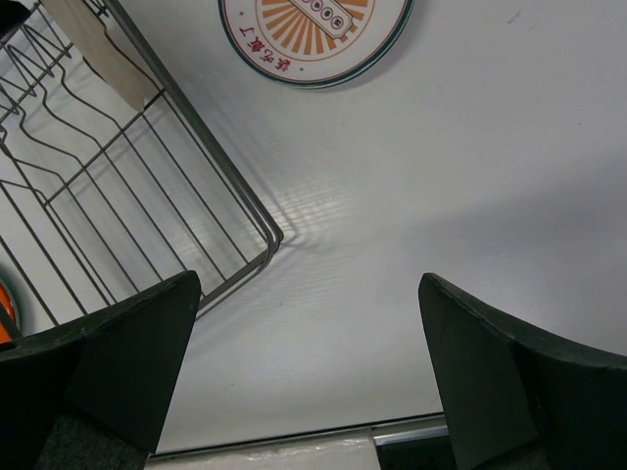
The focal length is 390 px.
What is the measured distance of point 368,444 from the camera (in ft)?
1.248

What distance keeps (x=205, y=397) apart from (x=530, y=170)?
1.309ft

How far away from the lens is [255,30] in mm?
358

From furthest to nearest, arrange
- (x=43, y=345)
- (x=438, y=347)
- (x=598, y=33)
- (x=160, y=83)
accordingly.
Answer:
(x=160, y=83) > (x=598, y=33) > (x=438, y=347) > (x=43, y=345)

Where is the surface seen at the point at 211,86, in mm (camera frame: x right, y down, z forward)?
(-113, -148, 389)

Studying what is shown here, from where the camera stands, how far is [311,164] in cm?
37.3

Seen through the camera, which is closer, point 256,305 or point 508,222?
point 508,222

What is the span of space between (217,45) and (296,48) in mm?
89

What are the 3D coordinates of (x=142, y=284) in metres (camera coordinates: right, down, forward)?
(-0.199, 0.058, 0.423)

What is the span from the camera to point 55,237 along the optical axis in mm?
447

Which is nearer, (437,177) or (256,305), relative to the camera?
(437,177)

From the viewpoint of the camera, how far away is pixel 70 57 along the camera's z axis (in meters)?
0.420

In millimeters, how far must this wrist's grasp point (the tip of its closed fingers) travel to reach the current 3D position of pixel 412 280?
233

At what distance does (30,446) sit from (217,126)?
358mm

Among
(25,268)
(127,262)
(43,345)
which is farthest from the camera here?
(25,268)

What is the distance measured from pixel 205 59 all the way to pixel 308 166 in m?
0.154

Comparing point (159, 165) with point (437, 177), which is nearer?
point (437, 177)

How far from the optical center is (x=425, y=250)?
0.357 metres

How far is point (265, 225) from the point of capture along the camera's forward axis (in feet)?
1.269

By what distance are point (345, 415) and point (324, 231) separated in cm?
18.8

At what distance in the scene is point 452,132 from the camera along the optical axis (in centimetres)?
34.4

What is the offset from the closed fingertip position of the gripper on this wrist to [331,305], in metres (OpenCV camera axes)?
(0.015, 0.054, 0.232)

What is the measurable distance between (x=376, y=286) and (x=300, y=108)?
0.613 ft

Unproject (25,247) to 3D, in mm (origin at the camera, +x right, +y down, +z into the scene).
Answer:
(-357, 18, 457)

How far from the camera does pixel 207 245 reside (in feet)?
1.318

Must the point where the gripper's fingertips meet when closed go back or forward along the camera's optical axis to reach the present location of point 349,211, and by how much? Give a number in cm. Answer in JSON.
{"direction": "forward", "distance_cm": 22.0}

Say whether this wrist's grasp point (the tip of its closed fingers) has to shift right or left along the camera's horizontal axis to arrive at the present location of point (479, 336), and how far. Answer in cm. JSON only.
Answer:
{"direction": "right", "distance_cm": 4.4}
